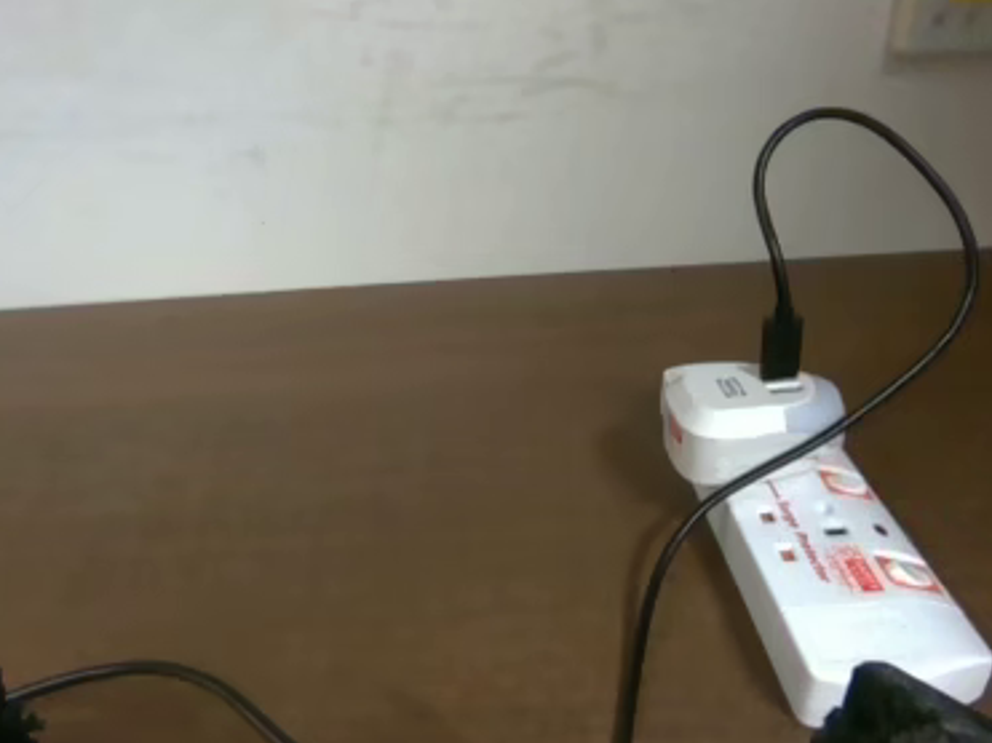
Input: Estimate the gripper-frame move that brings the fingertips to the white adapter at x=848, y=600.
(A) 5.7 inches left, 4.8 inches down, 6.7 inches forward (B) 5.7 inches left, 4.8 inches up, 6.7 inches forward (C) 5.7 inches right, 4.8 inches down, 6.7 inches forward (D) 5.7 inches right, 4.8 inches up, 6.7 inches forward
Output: C
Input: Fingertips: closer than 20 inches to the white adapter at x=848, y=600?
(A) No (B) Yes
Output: B
